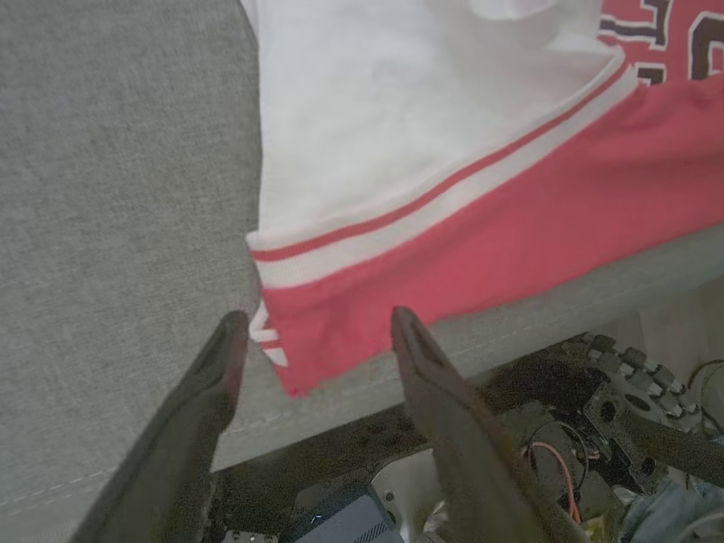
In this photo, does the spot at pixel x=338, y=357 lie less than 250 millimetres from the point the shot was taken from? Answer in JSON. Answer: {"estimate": true}
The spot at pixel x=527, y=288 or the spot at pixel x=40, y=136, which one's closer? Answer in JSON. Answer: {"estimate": "spot at pixel x=40, y=136"}
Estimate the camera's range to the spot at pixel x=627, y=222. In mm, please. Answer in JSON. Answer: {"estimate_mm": 171}
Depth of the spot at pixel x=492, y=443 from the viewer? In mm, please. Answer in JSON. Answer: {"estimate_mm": 65}
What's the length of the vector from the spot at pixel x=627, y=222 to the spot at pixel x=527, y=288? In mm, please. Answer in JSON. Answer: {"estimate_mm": 56}
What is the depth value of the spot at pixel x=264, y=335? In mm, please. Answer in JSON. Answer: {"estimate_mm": 118}
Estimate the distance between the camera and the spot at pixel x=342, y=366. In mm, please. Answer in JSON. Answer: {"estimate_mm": 135}
